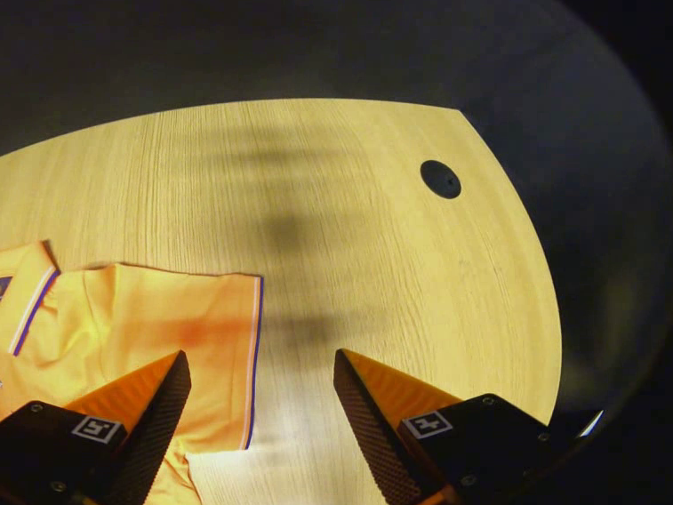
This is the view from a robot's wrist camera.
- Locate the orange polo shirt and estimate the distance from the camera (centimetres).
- 101,329, 16.2 cm
